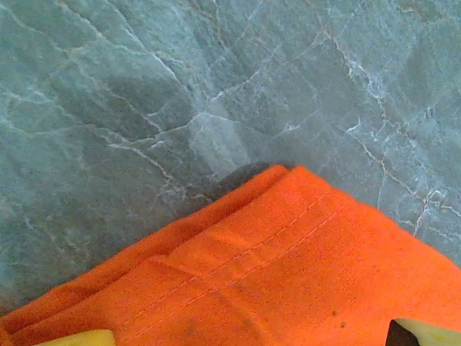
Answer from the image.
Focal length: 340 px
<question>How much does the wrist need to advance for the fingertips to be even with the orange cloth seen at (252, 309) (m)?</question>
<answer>0.011m.</answer>
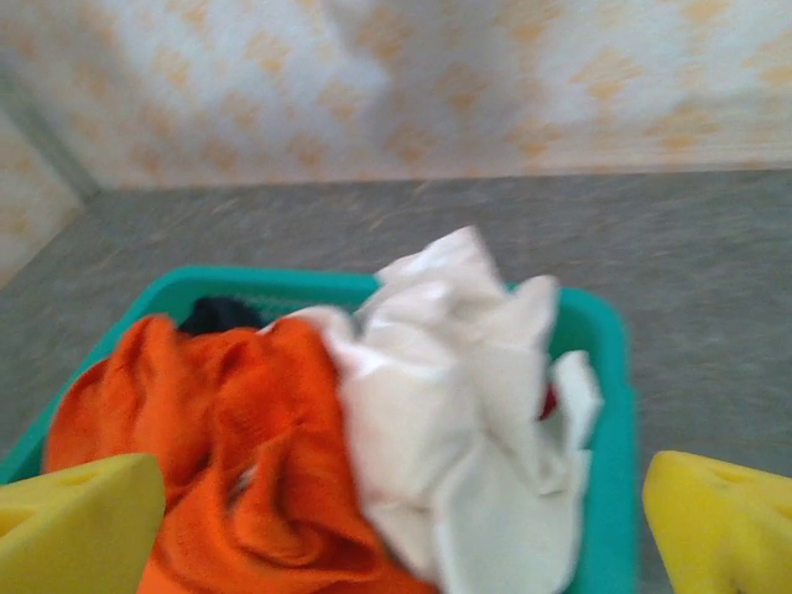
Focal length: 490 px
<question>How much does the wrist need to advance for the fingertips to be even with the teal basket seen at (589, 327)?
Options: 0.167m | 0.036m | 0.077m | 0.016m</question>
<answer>0.167m</answer>
